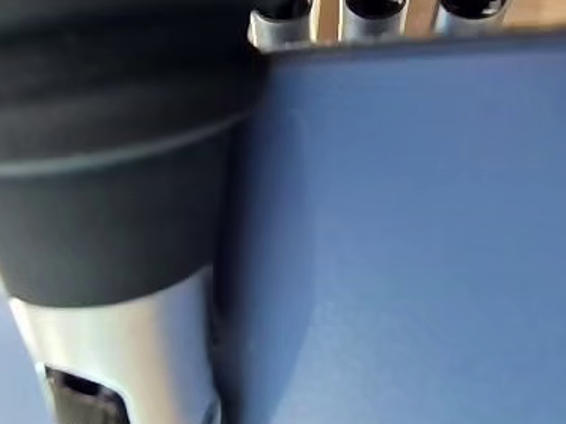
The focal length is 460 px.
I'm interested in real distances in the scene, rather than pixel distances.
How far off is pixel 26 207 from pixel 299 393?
0.053 m

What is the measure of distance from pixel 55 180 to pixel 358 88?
0.043 meters

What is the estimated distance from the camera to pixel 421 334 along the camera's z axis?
2.57 inches

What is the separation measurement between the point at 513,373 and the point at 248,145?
1.96 inches

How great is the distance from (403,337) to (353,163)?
0.027m

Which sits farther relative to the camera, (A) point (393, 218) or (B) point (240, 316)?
(B) point (240, 316)

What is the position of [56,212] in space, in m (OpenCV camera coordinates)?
(-0.034, 0.000, 0.068)

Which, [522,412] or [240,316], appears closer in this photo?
[522,412]

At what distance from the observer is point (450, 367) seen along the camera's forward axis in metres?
0.064

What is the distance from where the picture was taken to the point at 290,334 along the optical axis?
0.251ft

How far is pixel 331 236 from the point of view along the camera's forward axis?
0.069 m

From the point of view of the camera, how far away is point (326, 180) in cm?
6.6

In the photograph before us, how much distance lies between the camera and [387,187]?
6.1cm

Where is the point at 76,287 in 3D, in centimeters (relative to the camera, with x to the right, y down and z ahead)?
(-3.5, 1.3, 7.8)

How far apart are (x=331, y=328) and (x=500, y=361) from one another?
2.5 centimetres

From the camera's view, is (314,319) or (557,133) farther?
(314,319)

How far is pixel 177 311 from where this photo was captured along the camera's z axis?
0.086 m

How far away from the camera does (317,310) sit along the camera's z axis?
72 millimetres

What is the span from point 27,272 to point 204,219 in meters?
0.029

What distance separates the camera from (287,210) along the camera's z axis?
7.3cm

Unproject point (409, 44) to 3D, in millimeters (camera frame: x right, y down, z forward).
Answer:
(16, -21, 54)
